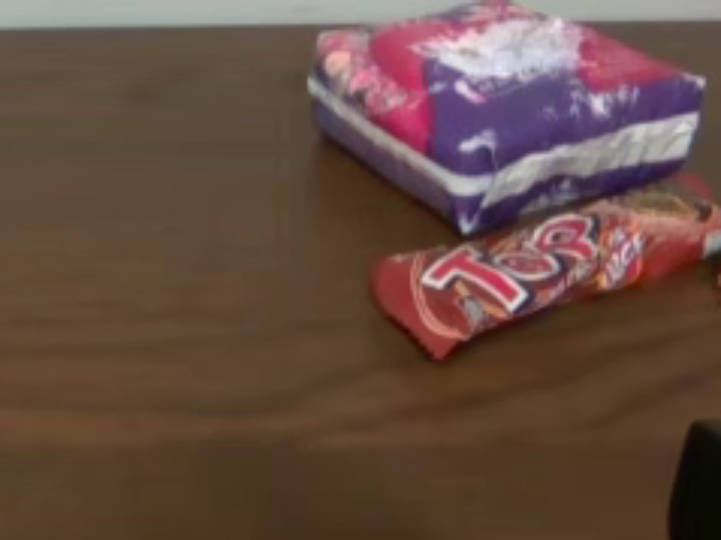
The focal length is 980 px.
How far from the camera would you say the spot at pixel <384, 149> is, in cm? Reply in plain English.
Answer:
The spot at pixel <384, 149> sits about 45.0 centimeters away.
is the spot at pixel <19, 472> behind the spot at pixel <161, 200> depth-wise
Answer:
No.
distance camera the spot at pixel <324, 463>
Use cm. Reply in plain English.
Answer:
About 32.8 centimeters from the camera.
